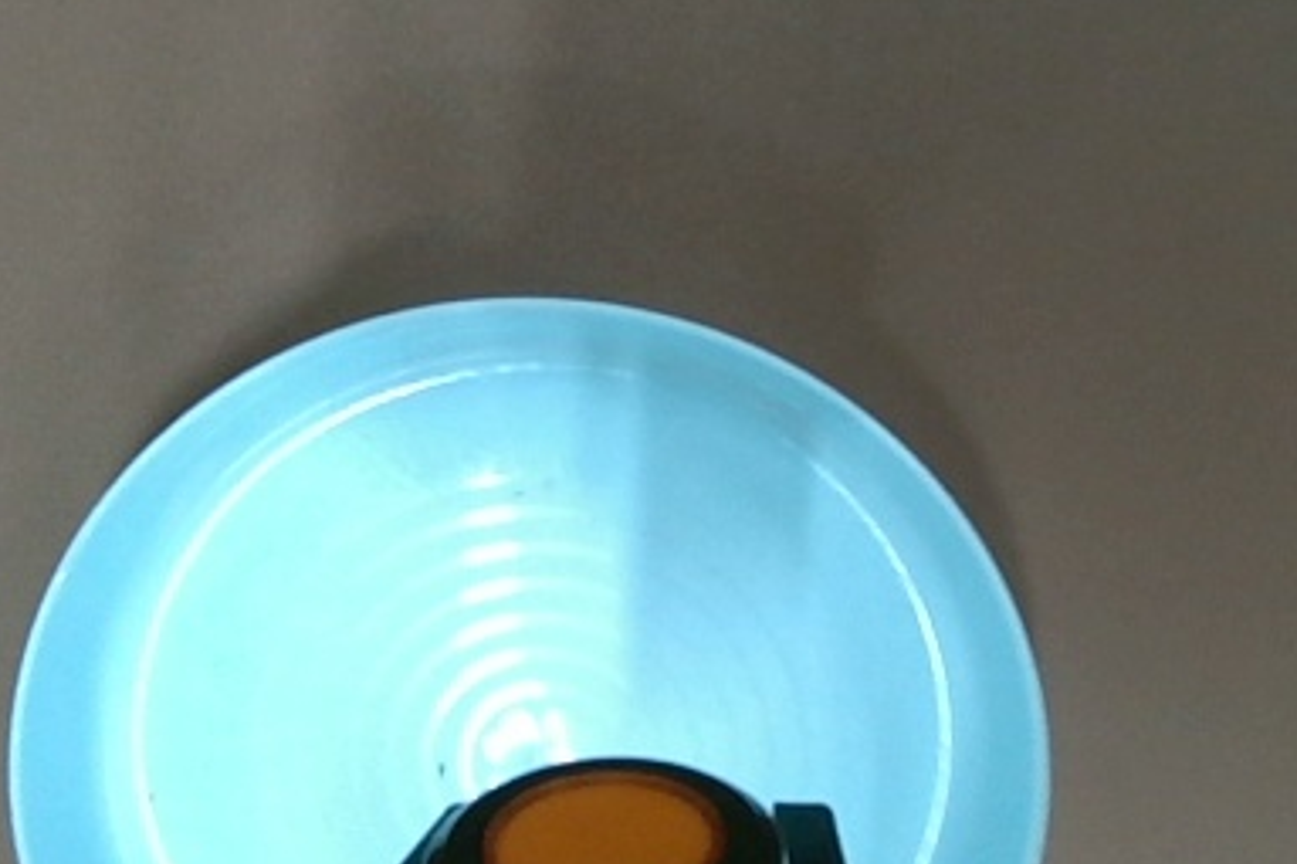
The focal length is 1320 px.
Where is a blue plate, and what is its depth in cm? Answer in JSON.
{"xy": [465, 547], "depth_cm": 24.1}
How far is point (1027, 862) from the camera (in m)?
0.25
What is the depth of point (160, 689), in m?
0.24
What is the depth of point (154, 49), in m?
0.23
